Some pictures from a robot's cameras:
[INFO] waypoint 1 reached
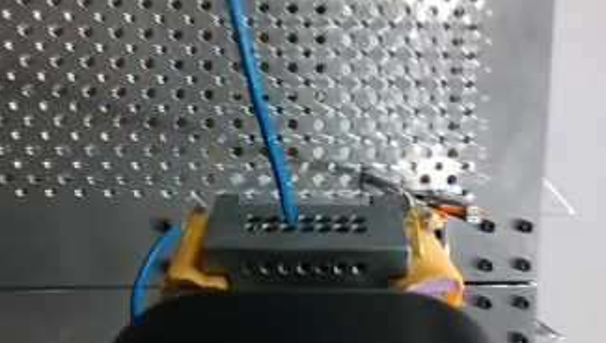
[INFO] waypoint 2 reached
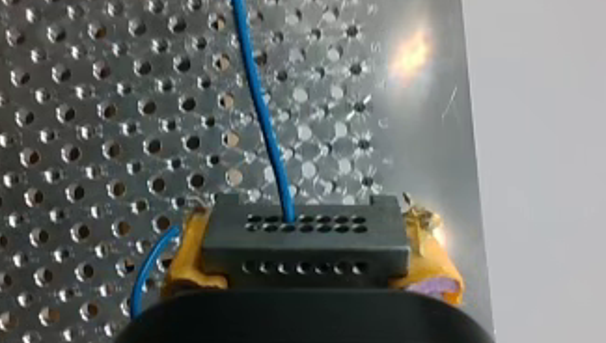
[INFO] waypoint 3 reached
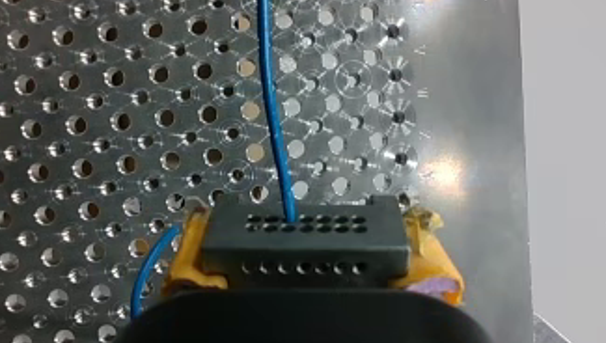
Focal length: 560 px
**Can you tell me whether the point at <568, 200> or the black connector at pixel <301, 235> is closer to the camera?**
the black connector at pixel <301, 235>

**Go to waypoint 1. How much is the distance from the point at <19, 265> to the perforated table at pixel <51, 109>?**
approx. 11.6 cm

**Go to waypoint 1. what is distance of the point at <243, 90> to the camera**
approx. 41.4 cm

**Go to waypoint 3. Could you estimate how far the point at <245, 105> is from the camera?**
approx. 27.8 cm

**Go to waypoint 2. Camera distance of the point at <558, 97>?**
approx. 33.3 cm

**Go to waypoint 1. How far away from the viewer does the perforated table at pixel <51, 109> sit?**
approx. 40.4 cm

